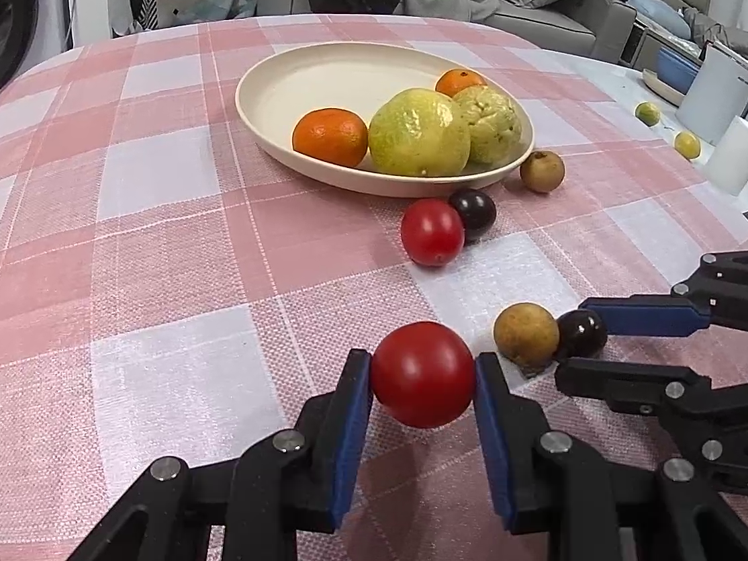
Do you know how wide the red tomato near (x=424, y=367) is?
31 mm

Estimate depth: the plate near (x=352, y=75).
307 mm

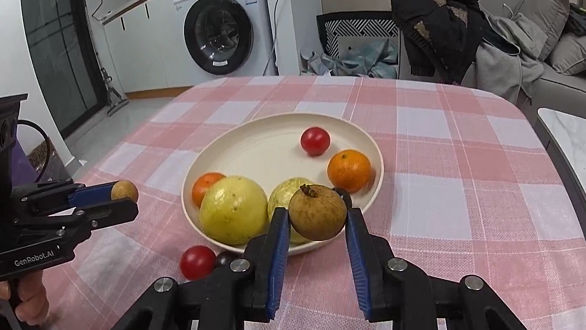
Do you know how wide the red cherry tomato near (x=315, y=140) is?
30 mm

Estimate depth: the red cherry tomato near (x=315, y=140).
271 mm

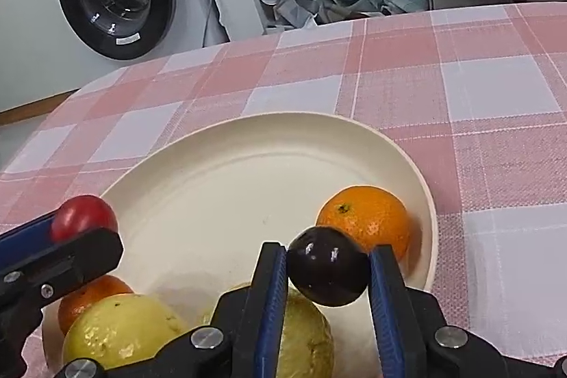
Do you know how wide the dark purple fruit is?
24 mm

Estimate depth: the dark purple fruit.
112 mm

